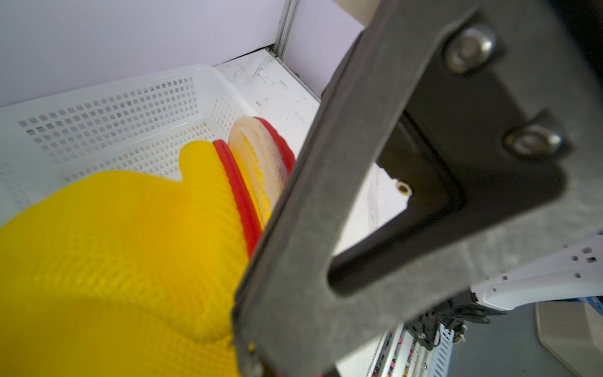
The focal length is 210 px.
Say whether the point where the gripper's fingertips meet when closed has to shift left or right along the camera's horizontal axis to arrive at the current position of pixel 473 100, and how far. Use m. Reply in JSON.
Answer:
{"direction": "right", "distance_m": 0.036}

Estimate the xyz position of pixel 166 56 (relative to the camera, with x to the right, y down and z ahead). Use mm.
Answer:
(-282, -263, 459)

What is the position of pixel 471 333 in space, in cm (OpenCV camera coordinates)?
(42.1, 33.2, 50.8)

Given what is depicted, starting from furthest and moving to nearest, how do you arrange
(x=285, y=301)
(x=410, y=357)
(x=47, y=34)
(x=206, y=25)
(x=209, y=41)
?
1. (x=209, y=41)
2. (x=206, y=25)
3. (x=410, y=357)
4. (x=47, y=34)
5. (x=285, y=301)

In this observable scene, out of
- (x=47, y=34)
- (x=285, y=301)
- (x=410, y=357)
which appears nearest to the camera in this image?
(x=285, y=301)

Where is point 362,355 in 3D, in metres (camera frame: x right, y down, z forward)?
(0.126, 0.303, 0.404)

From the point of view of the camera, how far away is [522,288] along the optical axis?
0.304 m

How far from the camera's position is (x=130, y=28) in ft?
1.225

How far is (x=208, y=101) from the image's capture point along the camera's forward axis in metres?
0.462

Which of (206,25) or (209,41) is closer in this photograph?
(206,25)

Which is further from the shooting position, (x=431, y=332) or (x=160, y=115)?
(x=431, y=332)

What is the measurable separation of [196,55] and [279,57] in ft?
1.080

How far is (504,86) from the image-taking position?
3.9 cm

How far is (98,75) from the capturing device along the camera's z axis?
38.5cm

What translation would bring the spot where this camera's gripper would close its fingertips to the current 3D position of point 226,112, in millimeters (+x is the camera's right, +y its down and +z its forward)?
(-148, -195, 354)

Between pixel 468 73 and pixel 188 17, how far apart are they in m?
0.564

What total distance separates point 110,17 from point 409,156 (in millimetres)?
499

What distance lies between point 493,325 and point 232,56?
97.7 cm

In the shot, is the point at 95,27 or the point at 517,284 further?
the point at 95,27

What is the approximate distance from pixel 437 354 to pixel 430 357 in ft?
0.071

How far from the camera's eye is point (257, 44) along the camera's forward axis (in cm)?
66.4

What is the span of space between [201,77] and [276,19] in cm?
38.0

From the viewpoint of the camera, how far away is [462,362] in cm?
46.8

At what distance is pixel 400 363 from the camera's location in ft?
1.382

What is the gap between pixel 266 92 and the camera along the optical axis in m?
0.611

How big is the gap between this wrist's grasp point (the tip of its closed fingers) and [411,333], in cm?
49.4

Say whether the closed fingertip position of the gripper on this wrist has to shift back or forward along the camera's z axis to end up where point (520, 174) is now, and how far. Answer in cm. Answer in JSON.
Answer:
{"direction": "back", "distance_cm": 5.0}
